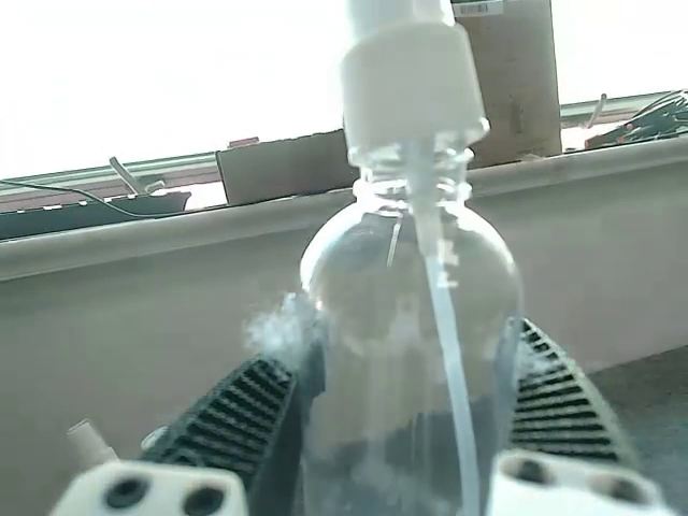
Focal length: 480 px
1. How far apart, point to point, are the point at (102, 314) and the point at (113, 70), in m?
0.399 meters
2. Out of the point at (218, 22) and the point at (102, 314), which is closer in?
the point at (102, 314)
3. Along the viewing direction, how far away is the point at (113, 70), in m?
0.668 meters
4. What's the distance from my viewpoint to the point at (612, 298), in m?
0.576 meters
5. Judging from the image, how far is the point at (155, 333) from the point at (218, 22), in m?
0.470 meters
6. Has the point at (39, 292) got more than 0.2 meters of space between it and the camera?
yep
